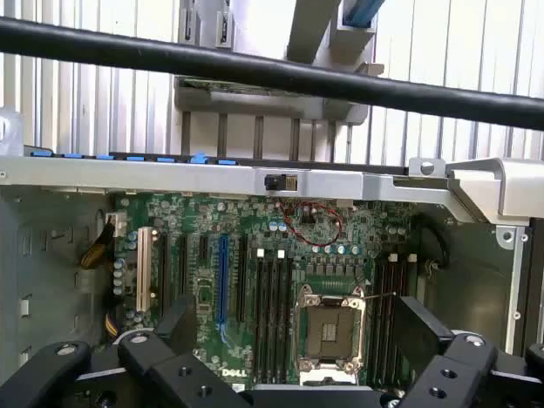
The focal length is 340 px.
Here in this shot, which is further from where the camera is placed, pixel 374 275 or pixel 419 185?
pixel 374 275

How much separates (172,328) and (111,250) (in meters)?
0.275

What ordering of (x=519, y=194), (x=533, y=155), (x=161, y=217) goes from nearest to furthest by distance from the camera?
(x=519, y=194) → (x=161, y=217) → (x=533, y=155)

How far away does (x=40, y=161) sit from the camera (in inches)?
7.93

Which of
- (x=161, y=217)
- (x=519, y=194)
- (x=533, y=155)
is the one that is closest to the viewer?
(x=519, y=194)

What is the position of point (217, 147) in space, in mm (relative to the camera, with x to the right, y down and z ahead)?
(-59, -60, 370)

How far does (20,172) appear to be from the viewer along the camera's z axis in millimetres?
201

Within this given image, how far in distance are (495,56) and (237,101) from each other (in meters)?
0.287

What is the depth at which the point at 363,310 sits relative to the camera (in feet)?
1.199

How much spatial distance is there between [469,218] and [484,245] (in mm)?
44

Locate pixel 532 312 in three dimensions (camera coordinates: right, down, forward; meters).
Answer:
(0.165, 0.069, 0.216)

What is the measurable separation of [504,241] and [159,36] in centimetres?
36.4

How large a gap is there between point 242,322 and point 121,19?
34.6 centimetres

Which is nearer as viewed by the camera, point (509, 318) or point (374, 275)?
point (509, 318)

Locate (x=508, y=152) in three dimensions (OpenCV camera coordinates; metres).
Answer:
(0.264, -0.058, 0.382)

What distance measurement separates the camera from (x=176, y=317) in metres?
0.120

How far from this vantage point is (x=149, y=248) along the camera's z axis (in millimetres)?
353

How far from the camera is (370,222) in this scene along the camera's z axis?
0.363 metres

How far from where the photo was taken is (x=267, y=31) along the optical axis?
1.176 ft

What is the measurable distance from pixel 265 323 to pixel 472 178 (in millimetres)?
245

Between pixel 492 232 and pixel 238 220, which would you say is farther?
pixel 238 220

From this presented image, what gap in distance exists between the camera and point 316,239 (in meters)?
0.362

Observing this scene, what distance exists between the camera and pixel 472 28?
1.225ft
